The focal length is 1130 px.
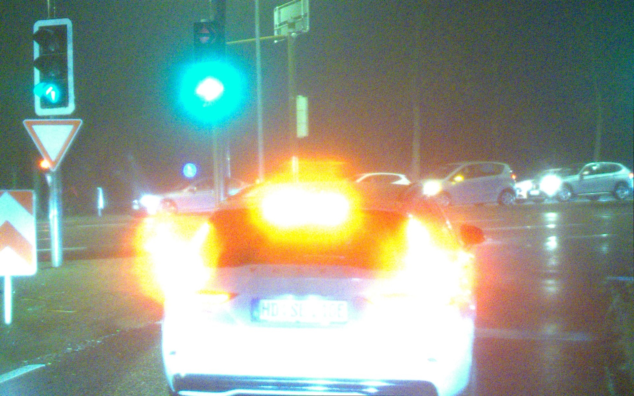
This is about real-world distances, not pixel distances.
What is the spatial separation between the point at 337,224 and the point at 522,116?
59.2 metres

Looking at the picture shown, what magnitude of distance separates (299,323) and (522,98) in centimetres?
5960

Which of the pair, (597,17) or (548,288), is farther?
(597,17)

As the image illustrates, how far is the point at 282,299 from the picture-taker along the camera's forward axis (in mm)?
6007

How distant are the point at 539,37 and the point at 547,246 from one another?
46907 millimetres

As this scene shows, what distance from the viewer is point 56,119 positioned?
1617 cm

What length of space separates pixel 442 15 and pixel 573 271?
37.2 m

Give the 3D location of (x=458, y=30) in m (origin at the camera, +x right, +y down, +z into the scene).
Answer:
(6.76, -7.61, 53.09)

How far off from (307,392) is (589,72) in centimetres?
5275

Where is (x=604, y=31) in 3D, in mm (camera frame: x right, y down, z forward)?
(14546, -8141, 56922)

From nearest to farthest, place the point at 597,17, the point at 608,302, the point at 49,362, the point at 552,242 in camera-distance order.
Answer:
1. the point at 49,362
2. the point at 608,302
3. the point at 552,242
4. the point at 597,17

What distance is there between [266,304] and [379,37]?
45790 millimetres

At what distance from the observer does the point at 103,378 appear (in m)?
8.41

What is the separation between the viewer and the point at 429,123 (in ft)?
172

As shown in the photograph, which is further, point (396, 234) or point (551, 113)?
point (551, 113)

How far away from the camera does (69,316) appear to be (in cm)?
1090

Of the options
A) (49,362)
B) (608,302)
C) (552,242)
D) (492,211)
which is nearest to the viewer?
(49,362)

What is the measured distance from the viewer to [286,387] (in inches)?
235

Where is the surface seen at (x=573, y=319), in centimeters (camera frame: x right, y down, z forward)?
(263, 127, 1150)

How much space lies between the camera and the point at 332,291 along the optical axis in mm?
5934

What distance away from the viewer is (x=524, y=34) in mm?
65890

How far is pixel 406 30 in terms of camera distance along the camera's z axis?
173 ft

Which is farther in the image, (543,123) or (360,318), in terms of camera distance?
(543,123)
